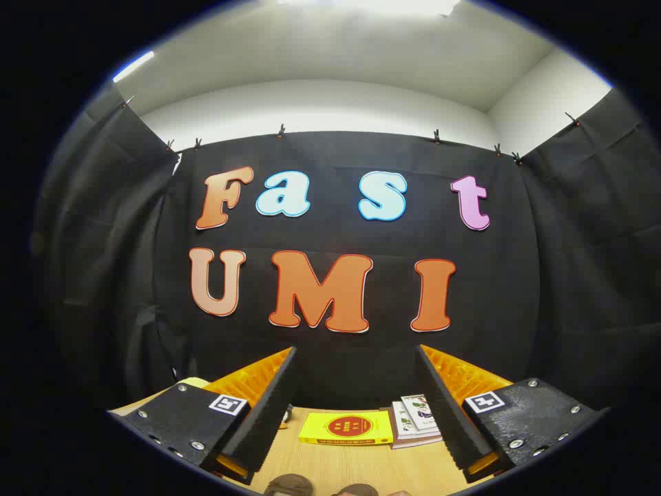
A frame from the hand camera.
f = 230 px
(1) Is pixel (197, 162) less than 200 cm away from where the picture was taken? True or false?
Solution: true
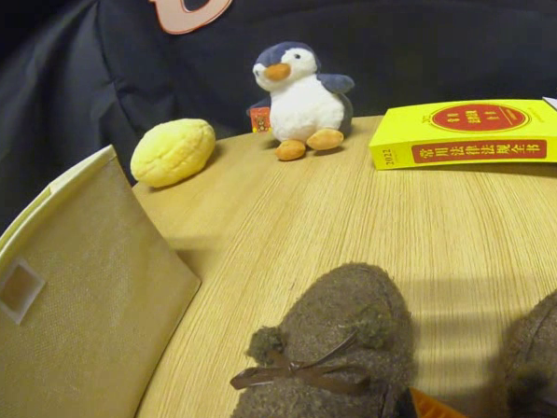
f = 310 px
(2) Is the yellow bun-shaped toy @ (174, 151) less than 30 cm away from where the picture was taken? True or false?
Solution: false
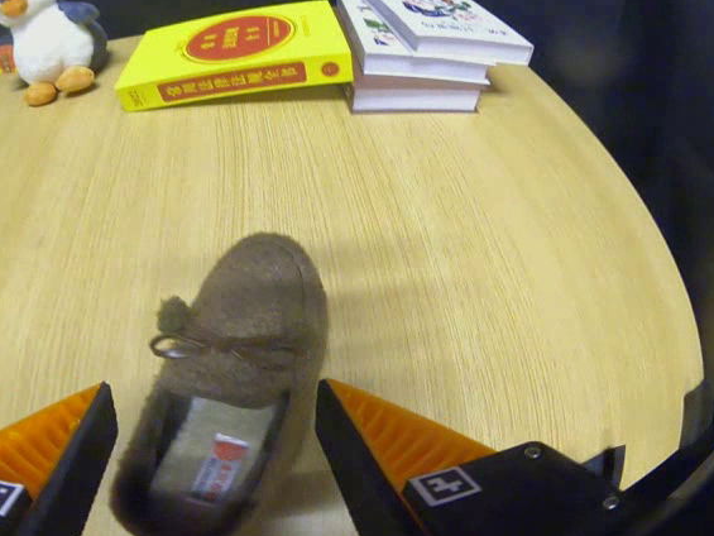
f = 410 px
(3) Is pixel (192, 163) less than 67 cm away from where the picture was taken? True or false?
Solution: true
